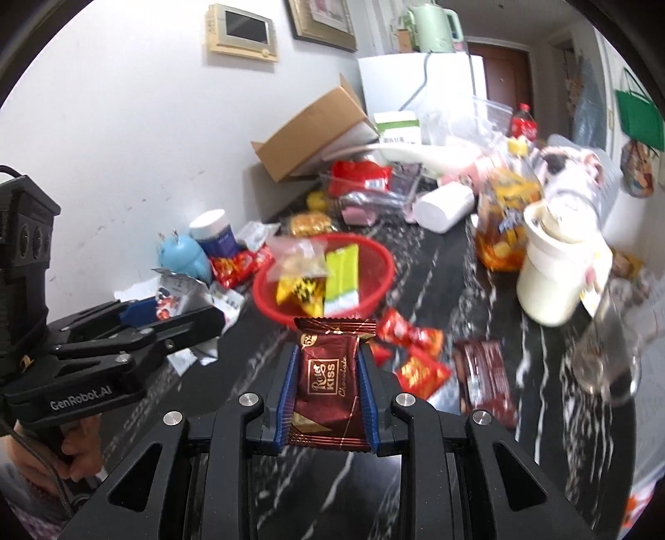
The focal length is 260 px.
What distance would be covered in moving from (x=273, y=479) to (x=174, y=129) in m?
0.551

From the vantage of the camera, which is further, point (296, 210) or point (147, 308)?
point (296, 210)

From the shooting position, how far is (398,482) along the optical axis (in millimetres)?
164

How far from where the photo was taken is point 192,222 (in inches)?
17.11

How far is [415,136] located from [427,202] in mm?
339

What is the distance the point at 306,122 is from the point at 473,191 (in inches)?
14.87

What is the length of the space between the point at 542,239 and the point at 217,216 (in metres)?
0.488

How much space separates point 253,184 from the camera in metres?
0.573

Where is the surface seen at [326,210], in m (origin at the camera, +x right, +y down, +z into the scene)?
(-0.001, -0.161, 0.546)

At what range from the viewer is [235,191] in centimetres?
52.9

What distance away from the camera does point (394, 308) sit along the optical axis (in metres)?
0.324

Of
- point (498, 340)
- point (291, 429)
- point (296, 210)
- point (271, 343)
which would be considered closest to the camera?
point (291, 429)

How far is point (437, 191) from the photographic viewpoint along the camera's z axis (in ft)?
1.488

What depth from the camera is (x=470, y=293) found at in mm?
316

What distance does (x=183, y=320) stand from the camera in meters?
0.118

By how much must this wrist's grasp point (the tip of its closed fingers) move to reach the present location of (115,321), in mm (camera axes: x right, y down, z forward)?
(-153, -9, 7)

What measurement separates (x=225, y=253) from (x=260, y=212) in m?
0.205

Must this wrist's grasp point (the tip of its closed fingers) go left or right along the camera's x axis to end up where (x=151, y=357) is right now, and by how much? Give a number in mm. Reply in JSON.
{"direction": "left", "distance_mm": 80}

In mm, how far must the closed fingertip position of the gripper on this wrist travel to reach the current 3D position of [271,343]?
202

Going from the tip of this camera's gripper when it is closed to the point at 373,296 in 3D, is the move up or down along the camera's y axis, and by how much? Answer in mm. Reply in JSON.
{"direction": "up", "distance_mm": 23}

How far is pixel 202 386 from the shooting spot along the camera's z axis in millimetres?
274

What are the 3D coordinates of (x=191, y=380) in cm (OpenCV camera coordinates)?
(-17.6, 12.6, 28.2)

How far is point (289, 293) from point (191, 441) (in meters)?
0.259

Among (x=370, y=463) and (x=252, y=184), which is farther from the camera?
(x=252, y=184)

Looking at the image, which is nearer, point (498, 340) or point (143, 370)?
point (143, 370)

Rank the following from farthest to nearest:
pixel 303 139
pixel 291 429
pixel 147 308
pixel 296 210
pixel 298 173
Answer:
pixel 296 210 > pixel 298 173 > pixel 303 139 > pixel 147 308 > pixel 291 429

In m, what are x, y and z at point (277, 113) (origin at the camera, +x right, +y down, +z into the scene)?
(-0.135, -0.462, 0.576)
